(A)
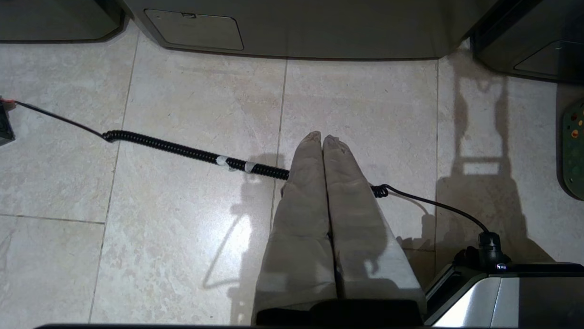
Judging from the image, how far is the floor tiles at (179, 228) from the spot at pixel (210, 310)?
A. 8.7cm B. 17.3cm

B

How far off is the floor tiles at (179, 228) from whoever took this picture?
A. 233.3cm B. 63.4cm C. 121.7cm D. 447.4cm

B

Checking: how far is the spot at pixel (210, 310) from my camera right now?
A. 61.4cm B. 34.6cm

A

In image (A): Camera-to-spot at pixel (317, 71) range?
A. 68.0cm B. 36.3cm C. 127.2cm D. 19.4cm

A

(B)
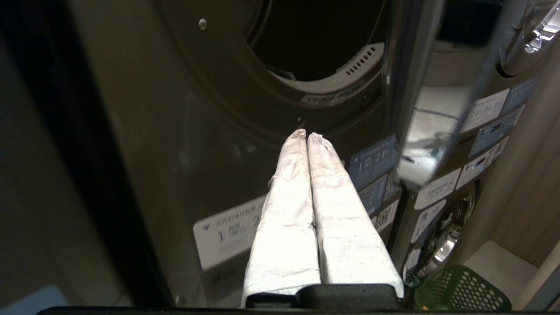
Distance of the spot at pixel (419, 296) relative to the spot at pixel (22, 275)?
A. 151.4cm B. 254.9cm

A

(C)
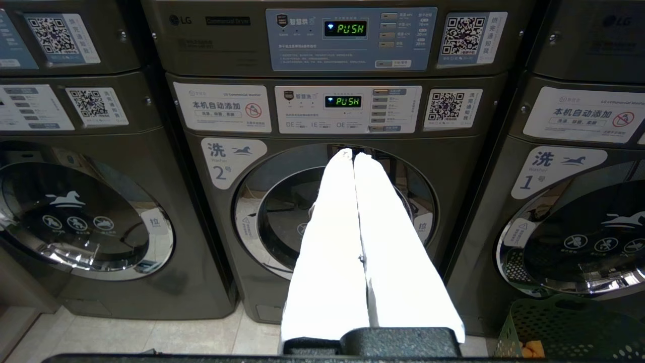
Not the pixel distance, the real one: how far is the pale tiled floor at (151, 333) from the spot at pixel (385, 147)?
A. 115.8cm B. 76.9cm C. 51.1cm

A

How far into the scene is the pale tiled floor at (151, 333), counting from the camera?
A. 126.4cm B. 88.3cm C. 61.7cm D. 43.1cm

A

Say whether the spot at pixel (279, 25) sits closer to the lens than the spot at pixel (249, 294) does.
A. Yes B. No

A

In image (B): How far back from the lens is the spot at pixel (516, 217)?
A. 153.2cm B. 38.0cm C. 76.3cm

A

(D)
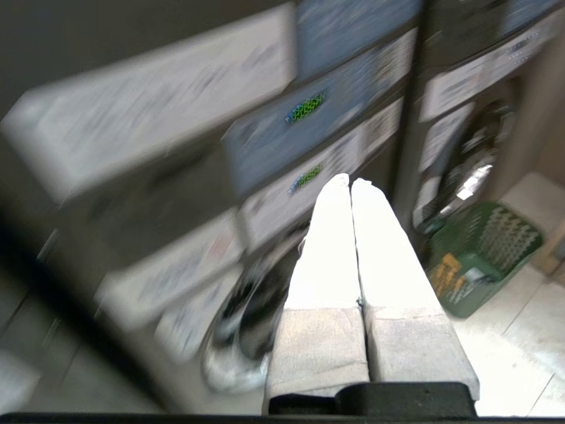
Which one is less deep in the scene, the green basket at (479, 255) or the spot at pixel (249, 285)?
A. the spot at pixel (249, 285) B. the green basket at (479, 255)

A

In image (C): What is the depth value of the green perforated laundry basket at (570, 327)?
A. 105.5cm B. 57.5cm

A

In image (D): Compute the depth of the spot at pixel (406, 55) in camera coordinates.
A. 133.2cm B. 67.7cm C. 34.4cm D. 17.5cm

B

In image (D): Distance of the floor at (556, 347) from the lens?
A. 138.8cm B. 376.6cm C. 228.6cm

A

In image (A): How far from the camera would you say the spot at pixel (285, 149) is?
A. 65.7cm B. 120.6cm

A

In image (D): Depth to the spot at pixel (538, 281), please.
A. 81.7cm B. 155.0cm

B

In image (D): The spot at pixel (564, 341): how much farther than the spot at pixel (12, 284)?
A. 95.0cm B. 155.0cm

A

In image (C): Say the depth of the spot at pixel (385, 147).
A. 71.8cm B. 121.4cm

A

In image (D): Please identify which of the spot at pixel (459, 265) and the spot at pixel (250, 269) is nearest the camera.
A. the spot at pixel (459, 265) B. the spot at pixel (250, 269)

B

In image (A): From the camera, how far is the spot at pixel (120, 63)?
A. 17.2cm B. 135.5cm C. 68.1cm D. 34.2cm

C

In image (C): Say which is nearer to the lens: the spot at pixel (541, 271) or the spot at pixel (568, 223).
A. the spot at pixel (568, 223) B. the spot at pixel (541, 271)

A

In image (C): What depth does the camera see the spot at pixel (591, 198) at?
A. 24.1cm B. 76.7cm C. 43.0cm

B

